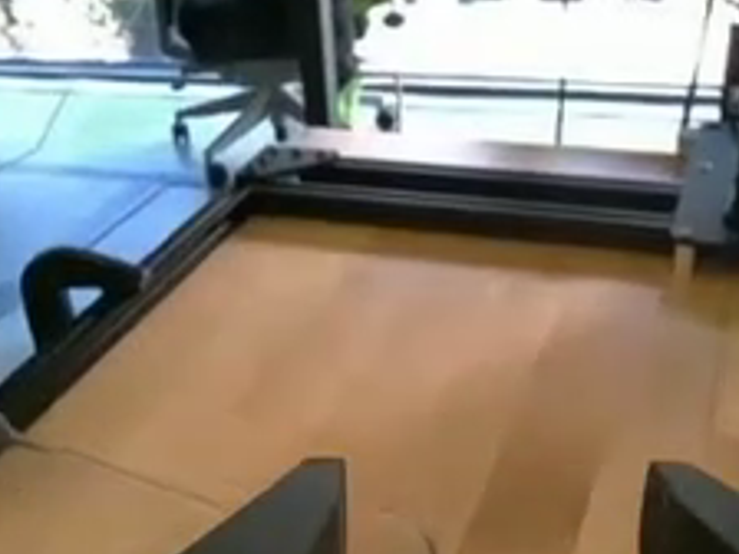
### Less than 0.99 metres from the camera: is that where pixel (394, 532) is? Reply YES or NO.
YES

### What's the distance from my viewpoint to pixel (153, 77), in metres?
3.679 metres

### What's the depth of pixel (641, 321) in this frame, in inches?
25.0 inches

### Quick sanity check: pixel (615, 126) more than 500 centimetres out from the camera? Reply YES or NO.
NO

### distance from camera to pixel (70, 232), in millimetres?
2930 millimetres

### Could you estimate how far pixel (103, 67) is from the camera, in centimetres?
369.4 centimetres

